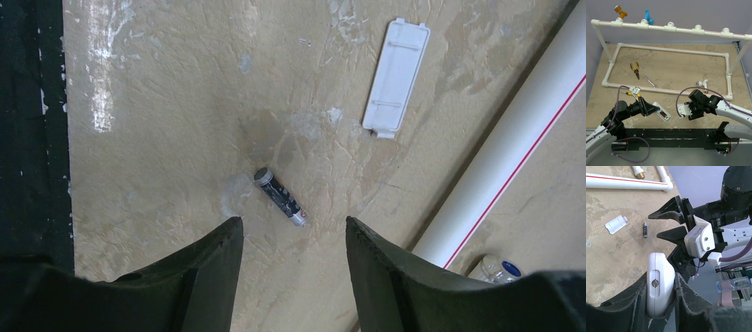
[request] How far is the black strip at column 31, row 138 beyond where the jaws currently end, along the gripper axis (centimeters)? No need to be exact.
[reply] approx. 2 cm
[request] Do we move right or left to line up with the black strip at column 31, row 138?
[reply] left
